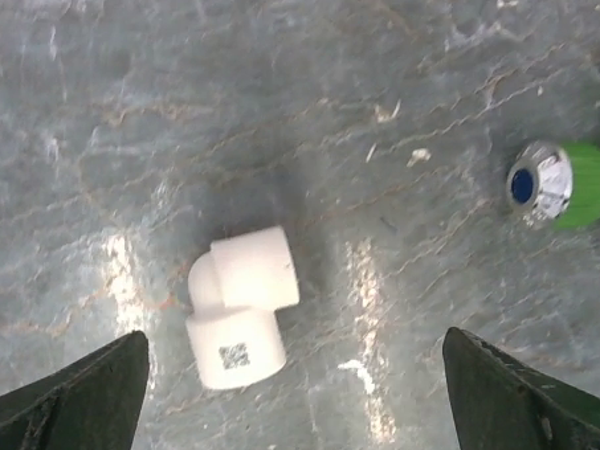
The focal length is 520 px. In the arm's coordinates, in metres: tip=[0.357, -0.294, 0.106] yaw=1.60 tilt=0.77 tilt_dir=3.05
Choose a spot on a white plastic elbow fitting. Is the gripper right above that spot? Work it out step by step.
White plastic elbow fitting: at (243, 281)
Where the gripper would land: (281, 308)
Gap right in the image ≈ -0.016 m
Gap up in the image ≈ 0.011 m
Image right, in the arm's axes = (cos(yaw), sin(yaw)) = (cos(1.60), sin(1.60)) = (-0.029, 1.000)
Image up, in the arm's axes = (-sin(yaw), cos(yaw)) = (-1.000, -0.029)
Move = gap right × image right + gap up × image up = -0.016 × (-0.029, 1.000) + 0.011 × (-1.000, -0.029) = (-0.011, -0.016) m
Goal = tip + move = (0.357, -0.294) + (-0.011, -0.016) = (0.346, -0.310) m
Length of the move = √((-0.011)² + (-0.016)²) = 0.019 m
Lined up (within 0.02 m)? 0.019 < 0.02, so yes
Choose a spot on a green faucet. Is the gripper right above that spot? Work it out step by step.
Green faucet: at (568, 184)
Where the gripper would land: (281, 308)
Gap right in the image ≈ 0.114 m
Gap up in the image ≈ 0.049 m
Image right, in the arm's axes = (cos(yaw), sin(yaw)) = (cos(1.60), sin(1.60)) = (-0.029, 1.000)
Image up, in the arm's axes = (-sin(yaw), cos(yaw)) = (-1.000, -0.029)
Move = gap right × image right + gap up × image up = 0.114 × (-0.029, 1.000) + 0.049 × (-1.000, -0.029) = (-0.052, 0.113) m
Goal = tip + move = (0.357, -0.294) + (-0.052, 0.113) = (0.305, -0.181) m
Length of the move = √((-0.052)² + 0.113²) = 0.124 m
Lined up (within 0.02 m)? 0.124 ≥ 0.02, so no
